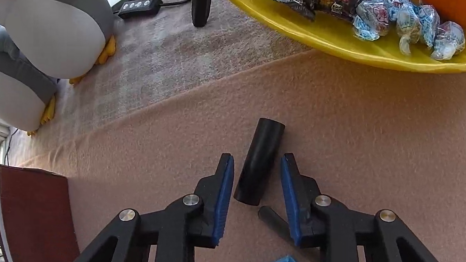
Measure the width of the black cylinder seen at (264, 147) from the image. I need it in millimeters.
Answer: 16
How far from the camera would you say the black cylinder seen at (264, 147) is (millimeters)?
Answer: 121
